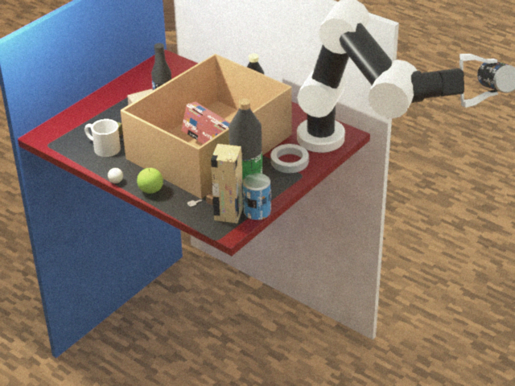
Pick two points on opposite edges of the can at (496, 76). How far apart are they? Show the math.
Real size ~ 7.2 cm
Edges: (496, 63), (496, 90)
Size in the image = 90 - 63 = 27 px
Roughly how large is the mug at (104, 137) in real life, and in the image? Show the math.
Real size ~ 11.2 cm
Edges: (98, 120), (111, 155)
Size in the image = sqrt((111 - 98)**2 + (155 - 120)**2) = 37 px
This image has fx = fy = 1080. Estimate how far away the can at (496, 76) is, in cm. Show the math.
Depth = focal length * real size / size in the image = 1080 * 7.2 / 27 = 288.0 cm
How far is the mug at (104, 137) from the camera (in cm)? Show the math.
Depth = focal length * real size / size in the image = 1080 * 11.2 / 37 = 326.9 cm
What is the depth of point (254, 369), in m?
3.771
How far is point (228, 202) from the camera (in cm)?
288.0
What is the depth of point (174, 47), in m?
4.615
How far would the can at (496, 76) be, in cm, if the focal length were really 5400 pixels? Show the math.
Depth = focal length * real size / size in the image = 5400 * 7.2 / 27 = 1440.0 cm
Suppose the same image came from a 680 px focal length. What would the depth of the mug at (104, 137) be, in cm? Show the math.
Depth = focal length * real size / size in the image = 680 * 11.2 / 37 = 205.8 cm
